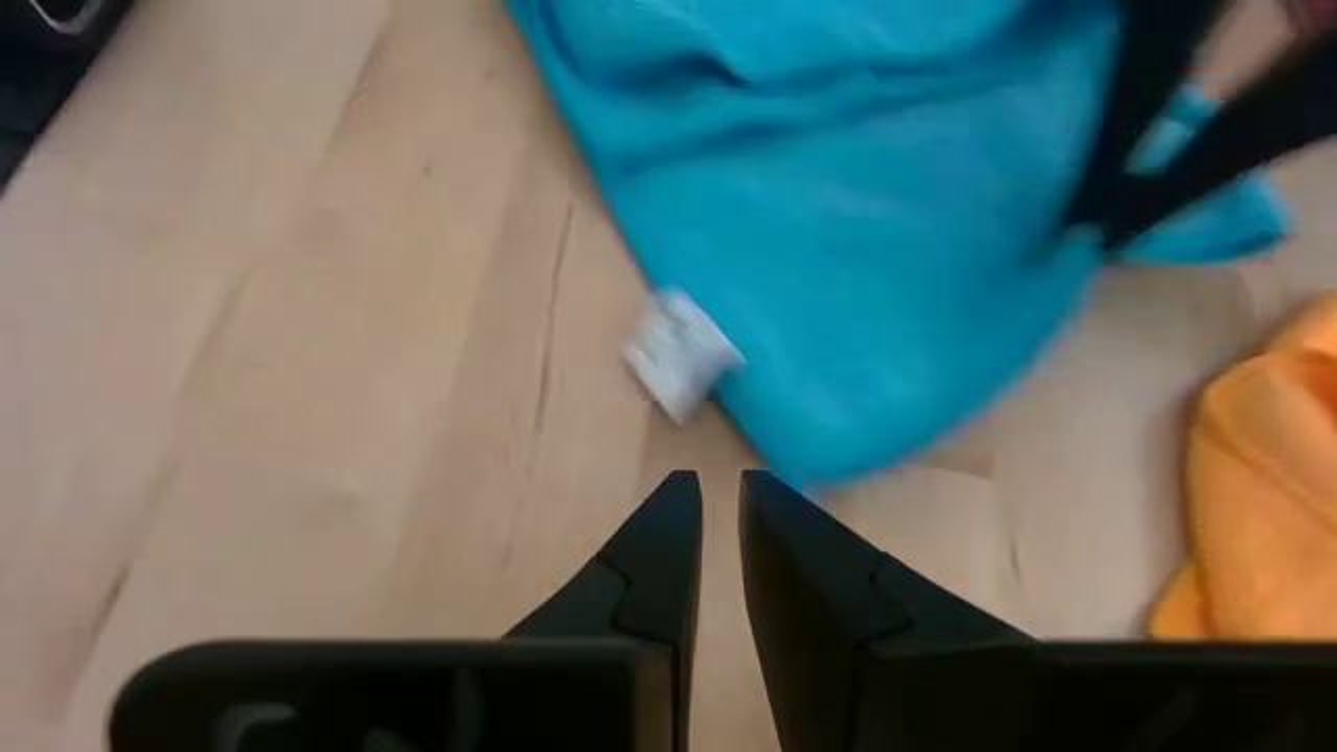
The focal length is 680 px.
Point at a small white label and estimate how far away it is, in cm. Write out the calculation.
Position in the image: (679, 354)
Opposite edges: (641, 319), (709, 387)
Span in the image = √((709 − 641)² + (387 − 319)²) = 96 px
Real span ≈ 2.5 cm
Distance from the camera = focal length × real span ÷ span in the image = 680 × 2.5 ÷ 96 = 17.7 cm
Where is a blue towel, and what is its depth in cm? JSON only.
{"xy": [832, 143], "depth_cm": 19.7}
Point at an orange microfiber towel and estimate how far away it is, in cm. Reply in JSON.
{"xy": [1250, 592], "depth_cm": 16.9}
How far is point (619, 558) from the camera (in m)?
0.074
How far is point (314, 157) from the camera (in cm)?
16.7
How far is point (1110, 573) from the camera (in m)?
0.174
